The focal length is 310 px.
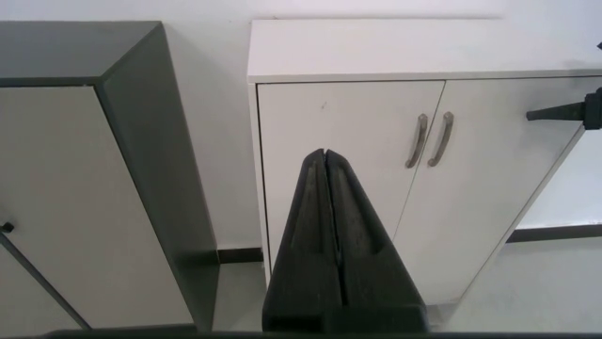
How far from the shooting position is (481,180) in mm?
492

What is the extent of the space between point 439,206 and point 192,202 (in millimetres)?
500

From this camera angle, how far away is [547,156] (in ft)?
1.539

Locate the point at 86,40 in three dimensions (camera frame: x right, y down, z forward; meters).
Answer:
(-0.302, -0.187, 0.440)

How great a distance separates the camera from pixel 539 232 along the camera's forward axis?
104.9 centimetres

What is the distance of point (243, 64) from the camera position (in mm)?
601

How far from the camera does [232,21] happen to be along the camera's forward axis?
551 millimetres

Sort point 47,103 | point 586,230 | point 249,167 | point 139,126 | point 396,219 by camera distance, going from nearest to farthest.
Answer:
point 47,103 → point 139,126 → point 396,219 → point 249,167 → point 586,230

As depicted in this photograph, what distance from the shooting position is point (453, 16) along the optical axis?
59.0 cm

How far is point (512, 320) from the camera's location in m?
0.875

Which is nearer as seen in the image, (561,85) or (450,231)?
(561,85)

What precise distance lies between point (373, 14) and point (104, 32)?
45.0 centimetres

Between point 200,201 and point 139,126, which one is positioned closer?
point 139,126

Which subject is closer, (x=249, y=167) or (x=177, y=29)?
(x=177, y=29)

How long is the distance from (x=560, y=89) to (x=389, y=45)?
0.742 ft

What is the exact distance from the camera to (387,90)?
377mm

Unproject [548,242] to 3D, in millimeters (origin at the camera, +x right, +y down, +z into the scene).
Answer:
(836, 232, 1040)

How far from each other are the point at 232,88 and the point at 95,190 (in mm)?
316

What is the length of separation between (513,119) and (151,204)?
1.733ft

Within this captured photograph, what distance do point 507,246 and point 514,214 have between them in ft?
1.938

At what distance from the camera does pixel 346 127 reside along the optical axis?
15.92 inches

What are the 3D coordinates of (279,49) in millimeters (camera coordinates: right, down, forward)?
(-26, -167, 420)

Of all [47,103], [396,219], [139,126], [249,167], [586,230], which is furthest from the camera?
[586,230]
